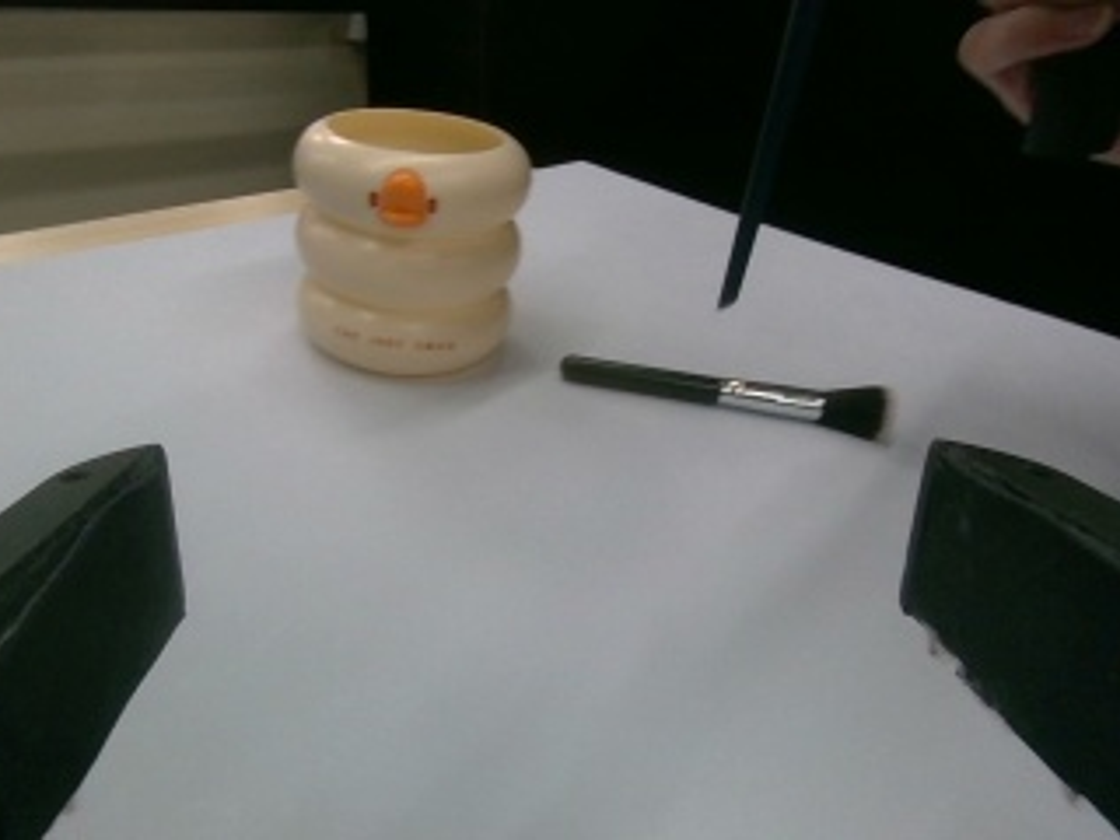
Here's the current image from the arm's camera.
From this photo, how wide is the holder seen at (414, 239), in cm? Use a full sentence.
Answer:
The estimated width of the holder seen at (414, 239) is 9.7 centimetres.
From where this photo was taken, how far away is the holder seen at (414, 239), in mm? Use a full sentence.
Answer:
From where the picture was taken, the holder seen at (414, 239) is about 307 millimetres away.
